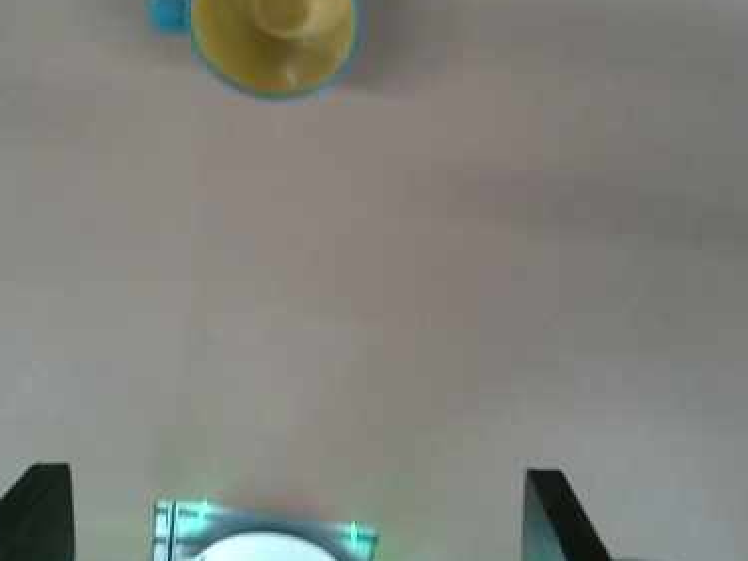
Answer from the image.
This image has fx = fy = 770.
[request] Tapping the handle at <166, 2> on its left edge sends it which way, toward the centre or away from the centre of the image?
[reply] toward the centre
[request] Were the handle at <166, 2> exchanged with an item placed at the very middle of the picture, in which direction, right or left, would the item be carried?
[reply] left
